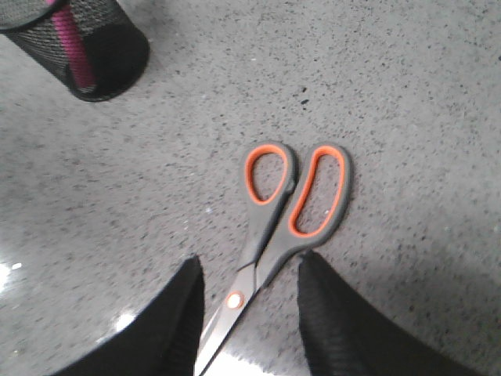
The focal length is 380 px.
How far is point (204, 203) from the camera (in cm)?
27.9
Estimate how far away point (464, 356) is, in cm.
21.1
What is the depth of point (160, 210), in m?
0.28
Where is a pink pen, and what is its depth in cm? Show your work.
Pixel: (63, 19)
Endpoints: (65, 51), (83, 44)
Apparent span = √((83 - 65)² + (51 - 44)²) = 19 px
True span ≈ 1.4 cm
Depth = focal length · true span / apparent span = 380 · 1.4 / 19 = 28.0 cm
